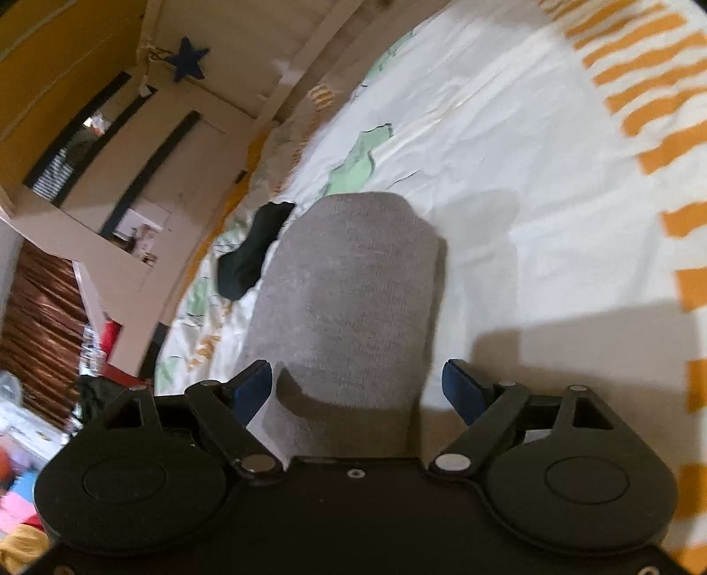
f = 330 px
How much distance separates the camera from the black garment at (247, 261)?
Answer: About 25.8 inches.
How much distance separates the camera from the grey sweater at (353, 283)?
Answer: About 5.9 inches.
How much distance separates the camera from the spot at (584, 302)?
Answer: About 3.7 inches.
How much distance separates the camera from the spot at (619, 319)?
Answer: About 3.1 inches.
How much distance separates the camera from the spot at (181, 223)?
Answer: About 45.6 inches.
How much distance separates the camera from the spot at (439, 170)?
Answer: About 9.5 inches.
